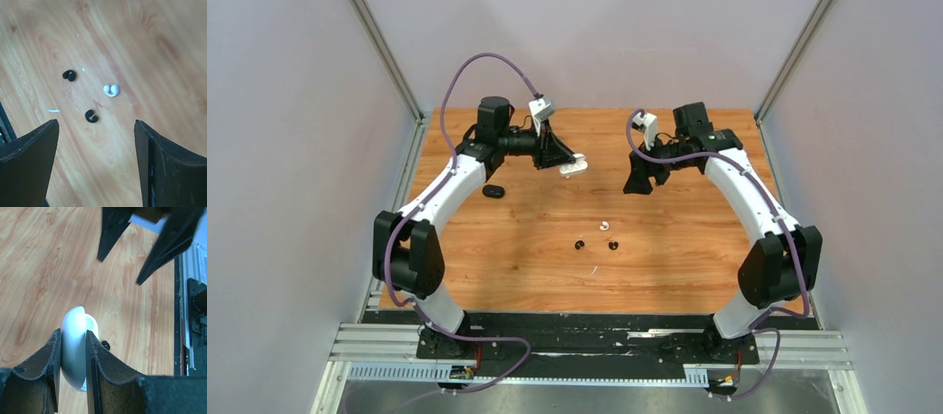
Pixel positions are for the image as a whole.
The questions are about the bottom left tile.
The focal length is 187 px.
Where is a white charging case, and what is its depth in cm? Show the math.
Pixel: (75, 336)
Edges: (78, 391), (80, 305)
Apparent size = √((80 − 78)² + (391 − 305)²) = 86 px
True size ≈ 6.7 cm
Depth = focal length × true size ÷ apparent size = 187 × 6.7 ÷ 86 = 14.6 cm
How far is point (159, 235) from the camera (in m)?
0.199
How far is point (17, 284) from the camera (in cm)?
43.6
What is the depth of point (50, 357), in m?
0.092
